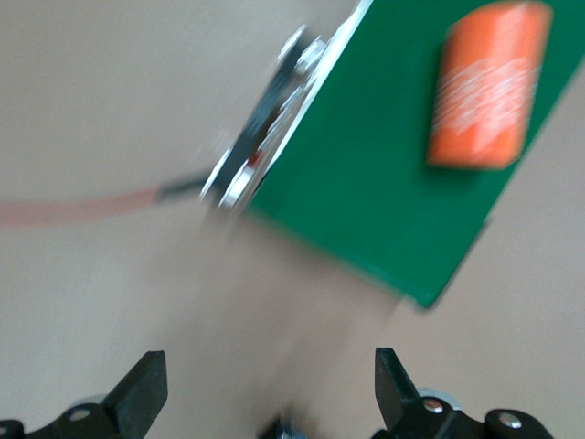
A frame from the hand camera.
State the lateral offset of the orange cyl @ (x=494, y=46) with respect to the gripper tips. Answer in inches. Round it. Right 5 in
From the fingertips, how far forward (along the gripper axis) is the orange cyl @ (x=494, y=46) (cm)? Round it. 5 cm
